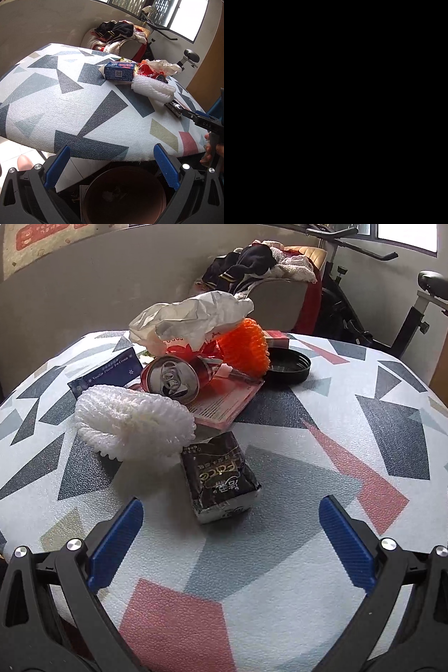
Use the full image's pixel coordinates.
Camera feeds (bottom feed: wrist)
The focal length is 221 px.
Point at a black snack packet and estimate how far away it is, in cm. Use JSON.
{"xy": [219, 482], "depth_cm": 14.6}
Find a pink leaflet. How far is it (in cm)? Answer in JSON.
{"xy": [224, 404], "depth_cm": 22.4}
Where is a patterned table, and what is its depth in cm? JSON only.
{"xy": [393, 430], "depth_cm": 21.3}
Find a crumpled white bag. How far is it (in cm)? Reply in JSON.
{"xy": [192, 320], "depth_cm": 13.3}
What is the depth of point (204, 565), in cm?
12.3
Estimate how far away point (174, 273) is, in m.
0.932
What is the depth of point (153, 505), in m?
0.156
